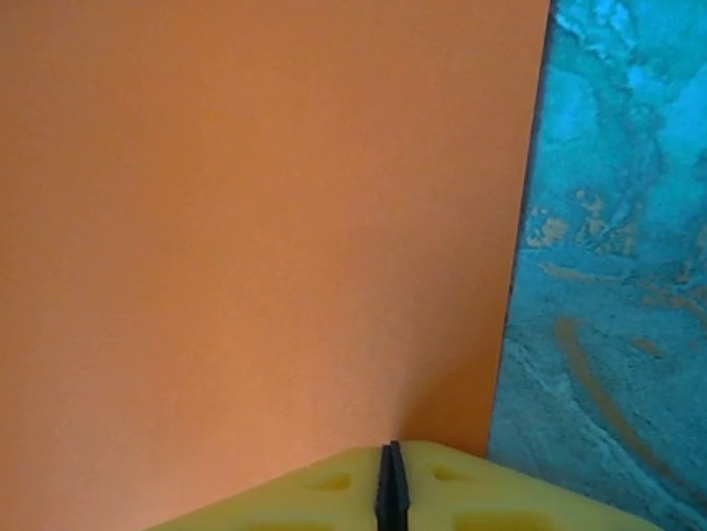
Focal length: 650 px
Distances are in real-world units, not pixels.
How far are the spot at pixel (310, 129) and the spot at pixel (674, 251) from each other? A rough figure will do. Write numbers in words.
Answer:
five centimetres
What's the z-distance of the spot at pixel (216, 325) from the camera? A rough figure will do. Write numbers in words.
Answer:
ten centimetres
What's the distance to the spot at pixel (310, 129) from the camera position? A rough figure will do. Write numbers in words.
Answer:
eight centimetres
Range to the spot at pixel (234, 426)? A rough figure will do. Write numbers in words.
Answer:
ten centimetres
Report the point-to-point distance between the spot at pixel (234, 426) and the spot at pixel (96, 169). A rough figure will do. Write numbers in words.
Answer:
four centimetres
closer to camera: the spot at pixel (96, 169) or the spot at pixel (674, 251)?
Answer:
the spot at pixel (674, 251)
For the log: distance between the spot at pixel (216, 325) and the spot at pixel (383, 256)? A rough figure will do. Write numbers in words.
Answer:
three centimetres
